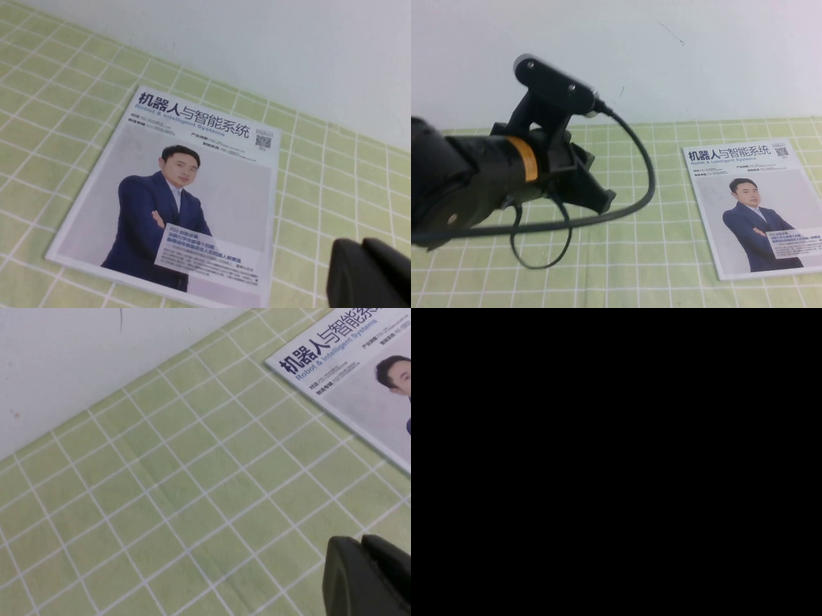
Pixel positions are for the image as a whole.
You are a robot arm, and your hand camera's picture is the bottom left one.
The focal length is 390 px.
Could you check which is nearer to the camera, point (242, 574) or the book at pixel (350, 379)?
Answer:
Point (242, 574)
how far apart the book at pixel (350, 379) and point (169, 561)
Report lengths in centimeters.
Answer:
31.0 centimeters
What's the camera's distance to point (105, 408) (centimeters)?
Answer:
51.2 centimeters
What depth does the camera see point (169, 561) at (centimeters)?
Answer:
39.7 centimeters
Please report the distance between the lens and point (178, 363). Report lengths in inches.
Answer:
21.1 inches
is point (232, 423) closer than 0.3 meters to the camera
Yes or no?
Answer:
No
